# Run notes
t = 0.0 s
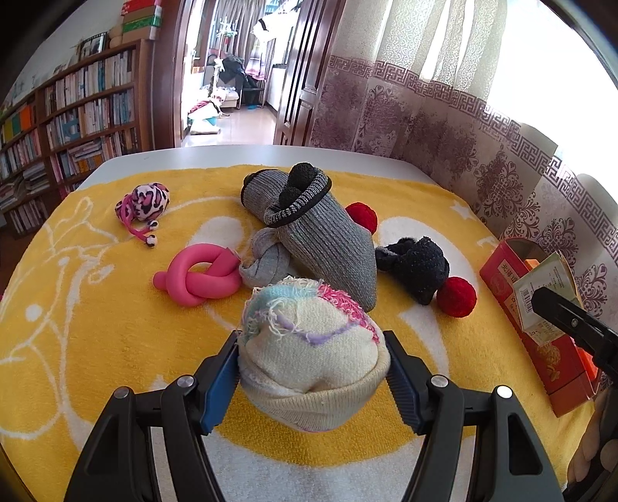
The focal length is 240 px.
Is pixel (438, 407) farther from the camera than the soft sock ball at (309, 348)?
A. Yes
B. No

B

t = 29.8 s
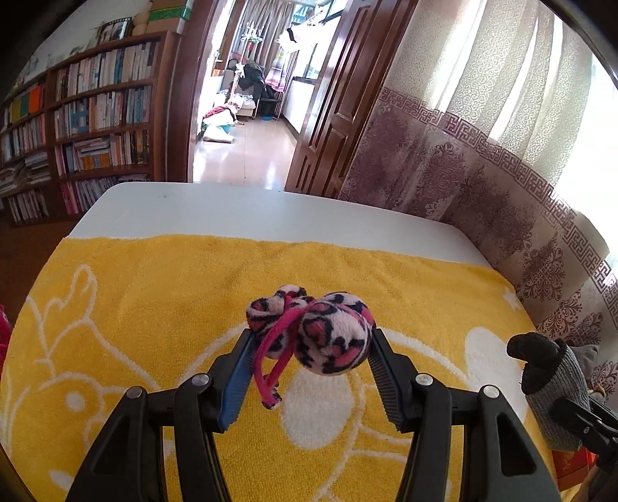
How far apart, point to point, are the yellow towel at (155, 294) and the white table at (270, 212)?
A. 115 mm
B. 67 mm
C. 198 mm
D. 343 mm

C

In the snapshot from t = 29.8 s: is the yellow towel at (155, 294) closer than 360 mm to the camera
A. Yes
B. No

A

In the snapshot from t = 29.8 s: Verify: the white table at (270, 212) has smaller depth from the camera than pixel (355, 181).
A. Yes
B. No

A

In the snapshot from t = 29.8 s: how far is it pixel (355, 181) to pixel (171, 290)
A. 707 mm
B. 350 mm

A

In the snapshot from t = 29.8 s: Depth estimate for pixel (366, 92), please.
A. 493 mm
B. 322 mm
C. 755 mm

C

